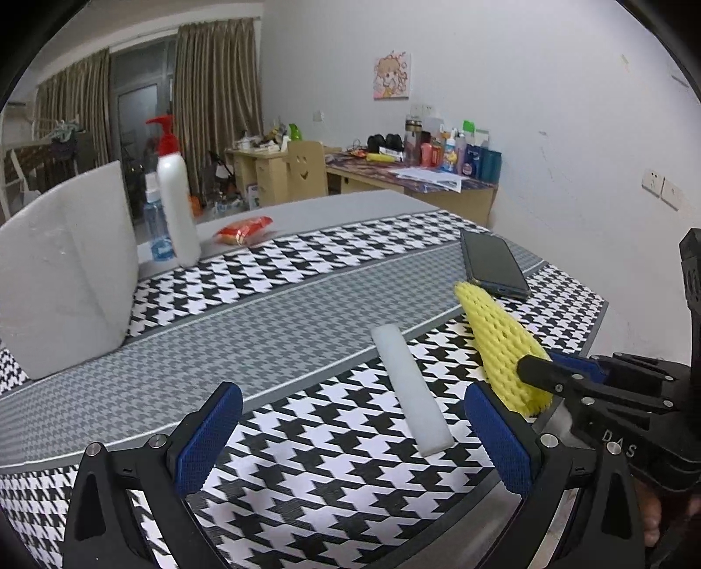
The surface at (522, 344) sits 16 centimetres from the camera.
Seen from the camera, the surface at (581, 361) lies at a depth of 13 centimetres.
distance from the surface at (432, 405) to the surface at (581, 361) is roughly 11 centimetres
